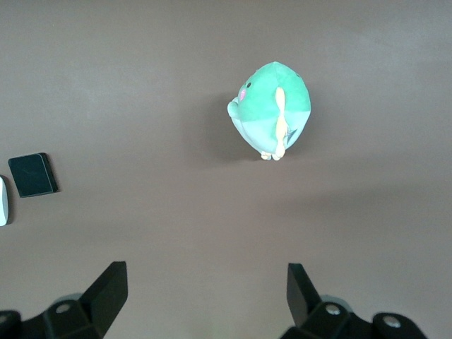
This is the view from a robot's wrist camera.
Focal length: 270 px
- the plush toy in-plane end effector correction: right 6.8 cm; up 11.3 cm
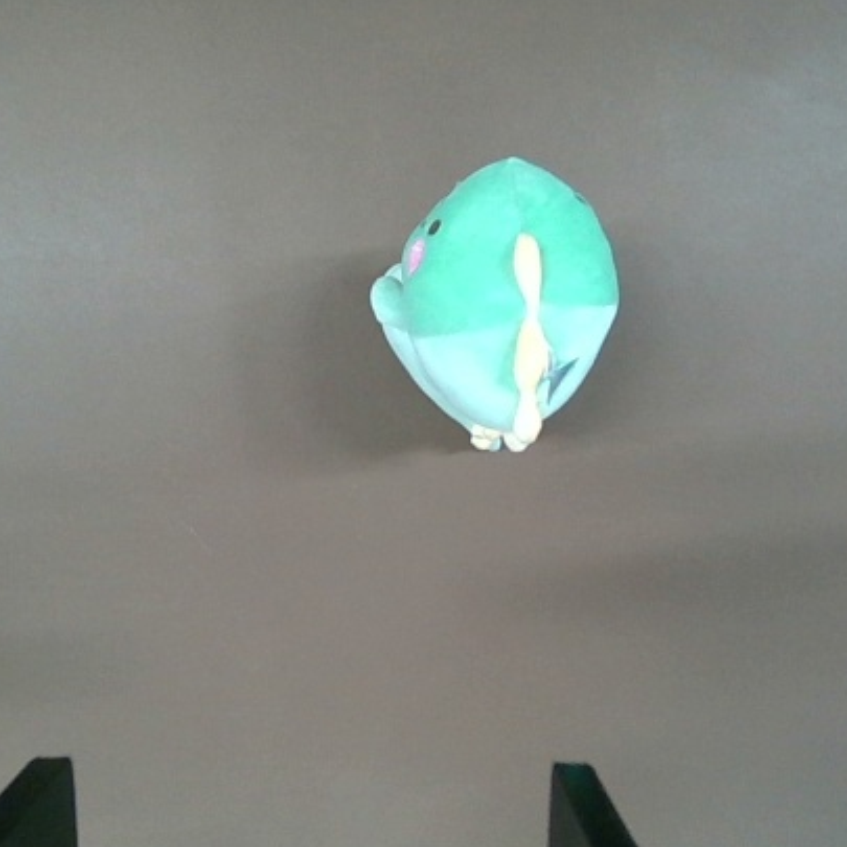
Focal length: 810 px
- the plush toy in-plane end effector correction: right 6.8 cm; up 11.7 cm
